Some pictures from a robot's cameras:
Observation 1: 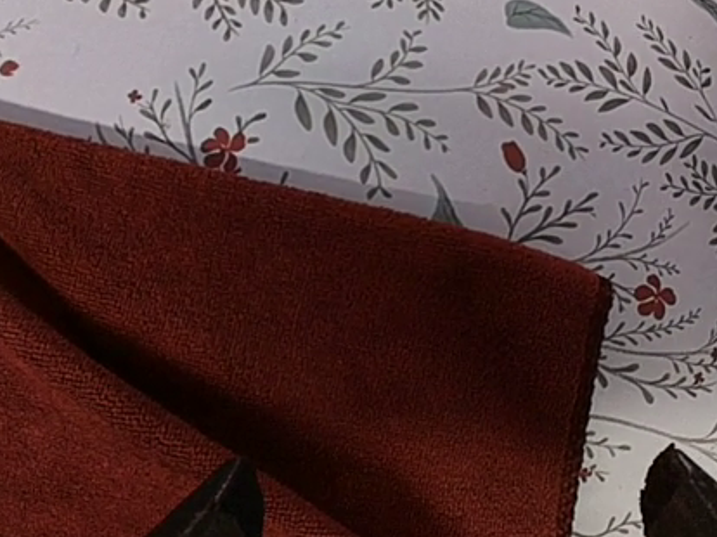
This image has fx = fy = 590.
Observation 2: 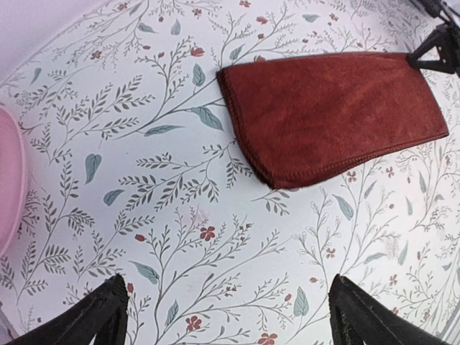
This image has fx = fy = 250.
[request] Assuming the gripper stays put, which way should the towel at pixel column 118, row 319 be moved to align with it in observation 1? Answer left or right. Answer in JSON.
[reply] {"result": "right"}
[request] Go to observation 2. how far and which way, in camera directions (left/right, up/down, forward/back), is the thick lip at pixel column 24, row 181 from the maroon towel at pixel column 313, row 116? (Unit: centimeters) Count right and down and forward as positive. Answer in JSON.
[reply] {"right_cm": -29.2, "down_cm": 6.8, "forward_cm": -6.2}
